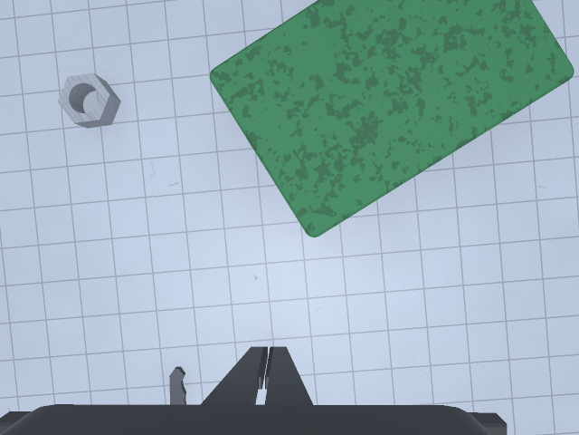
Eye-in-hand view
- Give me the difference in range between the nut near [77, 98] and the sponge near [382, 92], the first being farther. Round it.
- 3cm
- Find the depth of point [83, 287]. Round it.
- 17cm
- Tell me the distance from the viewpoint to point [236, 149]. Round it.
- 16cm
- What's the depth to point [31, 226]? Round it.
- 17cm
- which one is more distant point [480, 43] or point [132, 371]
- point [132, 371]
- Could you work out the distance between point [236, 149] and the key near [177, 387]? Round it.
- 11cm
